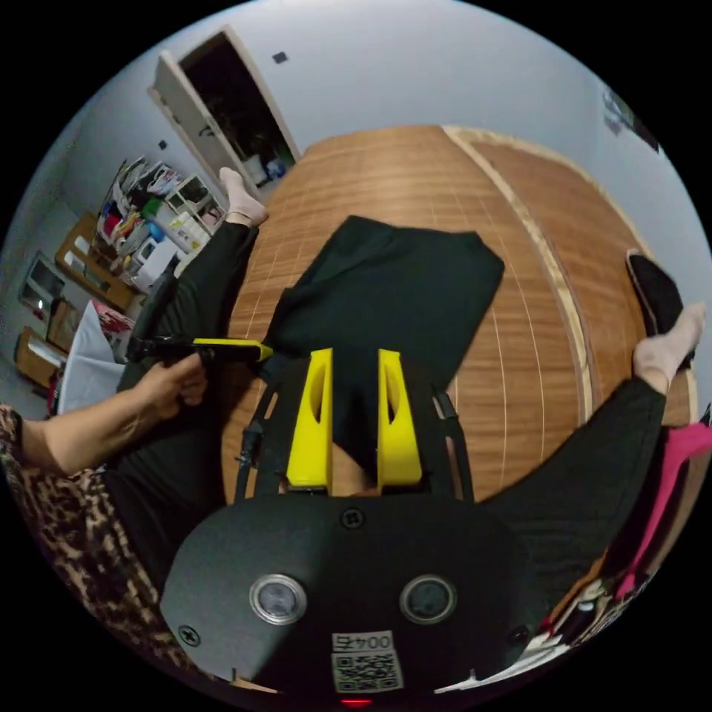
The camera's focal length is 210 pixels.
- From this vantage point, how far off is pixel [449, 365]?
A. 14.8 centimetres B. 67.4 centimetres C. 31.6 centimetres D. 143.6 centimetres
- C
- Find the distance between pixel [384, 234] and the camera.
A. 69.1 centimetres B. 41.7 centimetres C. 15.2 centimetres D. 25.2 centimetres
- B
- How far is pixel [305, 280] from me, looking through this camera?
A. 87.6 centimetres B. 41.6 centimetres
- B
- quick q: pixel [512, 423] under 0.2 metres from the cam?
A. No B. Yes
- A
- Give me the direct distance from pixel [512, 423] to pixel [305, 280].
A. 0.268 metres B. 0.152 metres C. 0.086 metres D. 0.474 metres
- D
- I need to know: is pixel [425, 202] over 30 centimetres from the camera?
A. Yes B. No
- A
